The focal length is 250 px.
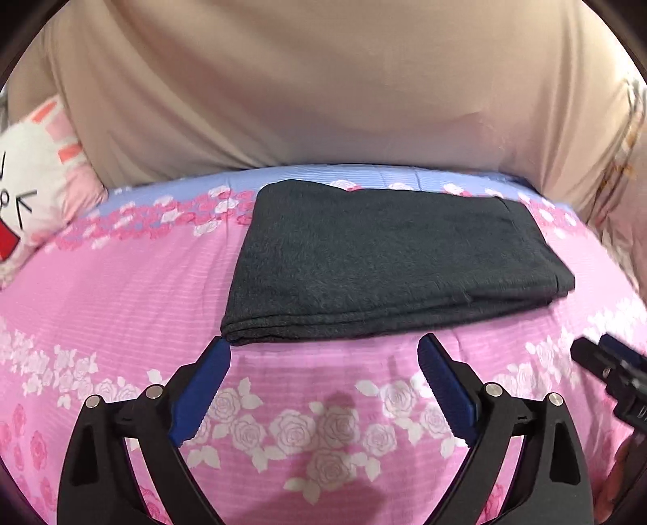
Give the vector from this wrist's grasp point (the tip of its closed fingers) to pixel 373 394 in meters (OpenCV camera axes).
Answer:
(0.029, 0.039, 0.004)

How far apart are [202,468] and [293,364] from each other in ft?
0.290

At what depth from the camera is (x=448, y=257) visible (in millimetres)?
188

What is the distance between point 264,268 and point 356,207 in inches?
4.90

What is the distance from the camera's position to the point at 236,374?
14.1cm

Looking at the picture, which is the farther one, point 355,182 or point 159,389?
point 355,182

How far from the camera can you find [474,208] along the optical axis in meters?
0.234

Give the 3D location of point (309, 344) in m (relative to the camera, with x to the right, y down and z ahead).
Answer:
(-0.010, 0.049, 0.161)

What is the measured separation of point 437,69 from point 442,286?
12.22 inches

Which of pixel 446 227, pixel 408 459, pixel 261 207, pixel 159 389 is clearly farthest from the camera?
pixel 261 207

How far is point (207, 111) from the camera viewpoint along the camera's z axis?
30.3 centimetres

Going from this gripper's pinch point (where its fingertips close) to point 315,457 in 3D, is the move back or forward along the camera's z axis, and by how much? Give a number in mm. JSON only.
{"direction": "back", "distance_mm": 25}

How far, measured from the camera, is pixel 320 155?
38.7cm

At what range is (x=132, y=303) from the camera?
179 mm

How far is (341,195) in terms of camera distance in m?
0.274

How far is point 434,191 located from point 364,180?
4.48 inches

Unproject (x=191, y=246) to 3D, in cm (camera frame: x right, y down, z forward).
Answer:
(-14.4, -2.6, 24.2)

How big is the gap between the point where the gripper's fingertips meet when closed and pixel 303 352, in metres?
0.034

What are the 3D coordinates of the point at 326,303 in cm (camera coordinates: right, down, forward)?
(0.1, 1.9, 14.6)

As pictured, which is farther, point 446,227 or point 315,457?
point 446,227

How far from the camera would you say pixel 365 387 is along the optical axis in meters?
0.138

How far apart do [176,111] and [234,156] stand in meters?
0.138

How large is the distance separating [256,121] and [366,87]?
0.172 metres

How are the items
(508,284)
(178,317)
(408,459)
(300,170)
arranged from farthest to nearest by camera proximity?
(300,170) > (178,317) > (508,284) > (408,459)

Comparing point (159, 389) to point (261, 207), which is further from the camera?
point (261, 207)

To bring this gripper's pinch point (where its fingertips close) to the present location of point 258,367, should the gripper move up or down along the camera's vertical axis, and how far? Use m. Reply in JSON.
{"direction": "down", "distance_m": 0.026}
